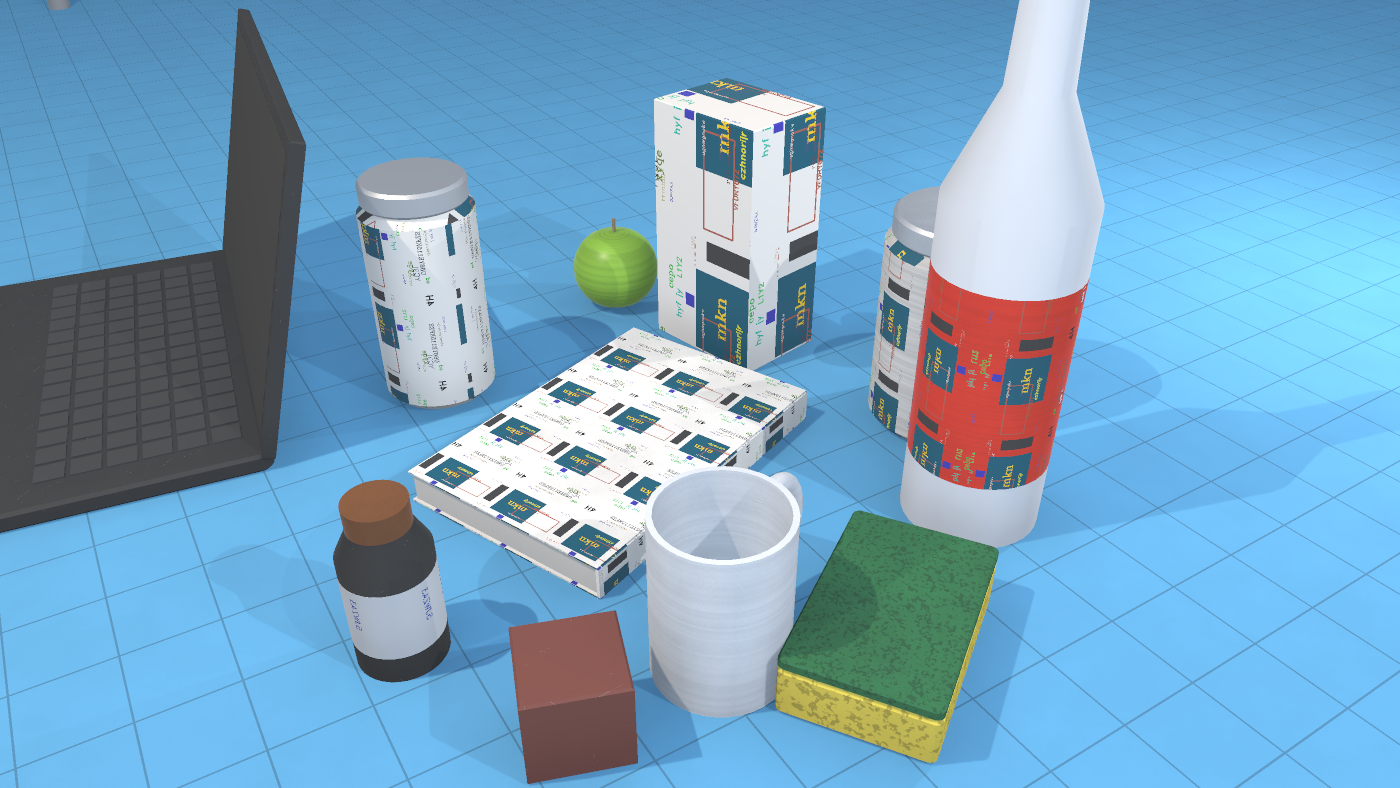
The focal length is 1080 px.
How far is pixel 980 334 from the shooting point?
513 mm

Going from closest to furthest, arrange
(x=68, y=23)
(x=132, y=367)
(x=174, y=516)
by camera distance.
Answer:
(x=174, y=516), (x=132, y=367), (x=68, y=23)

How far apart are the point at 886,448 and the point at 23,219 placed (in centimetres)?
78.6

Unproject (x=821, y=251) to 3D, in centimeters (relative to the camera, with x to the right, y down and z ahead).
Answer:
(10.1, -11.8, 89.2)

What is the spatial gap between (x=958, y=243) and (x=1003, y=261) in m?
0.023

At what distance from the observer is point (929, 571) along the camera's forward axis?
51.5cm

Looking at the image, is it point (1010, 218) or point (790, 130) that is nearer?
point (1010, 218)

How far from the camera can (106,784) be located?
0.453 m

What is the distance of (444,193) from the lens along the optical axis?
2.037ft

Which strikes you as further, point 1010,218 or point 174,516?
point 174,516

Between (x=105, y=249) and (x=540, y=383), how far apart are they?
439 millimetres

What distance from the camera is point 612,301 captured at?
0.786 meters

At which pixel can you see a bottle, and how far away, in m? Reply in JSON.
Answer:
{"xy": [390, 584], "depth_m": 0.469}

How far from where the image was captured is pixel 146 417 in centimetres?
66.1

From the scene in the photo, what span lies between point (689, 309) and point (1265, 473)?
14.71 inches

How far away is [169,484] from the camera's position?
61.5cm

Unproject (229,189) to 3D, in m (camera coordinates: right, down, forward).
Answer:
(-0.357, -0.155, 0.818)

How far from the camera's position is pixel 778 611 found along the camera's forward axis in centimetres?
46.2

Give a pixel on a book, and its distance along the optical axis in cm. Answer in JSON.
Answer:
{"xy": [604, 453], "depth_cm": 61.7}
